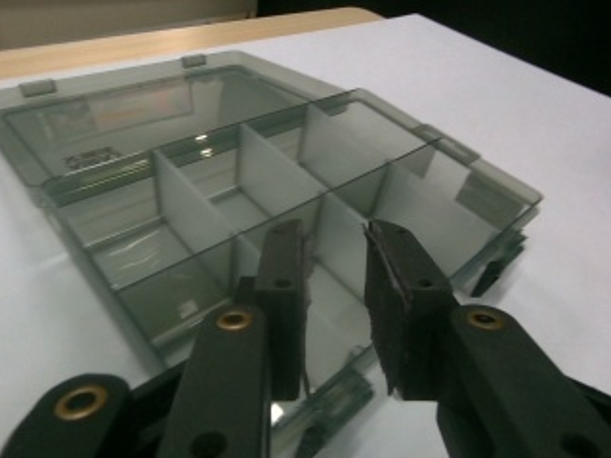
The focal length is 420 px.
<question>What's the distance from my viewpoint to the spot at (18, 395)?</question>
<answer>140 mm</answer>
<question>How much distance lies between the spot at (480, 344) and the box at (273, 180), point to point?</question>
<answer>157 mm</answer>
<question>What is the distance between the spot at (18, 395) and the spot at (505, 31), measured point to point?</question>
<answer>963 mm</answer>
<question>For the spot at (480, 344) and the box at (273, 180), whose distance to the camera is larger?</question>
<answer>The box at (273, 180)</answer>
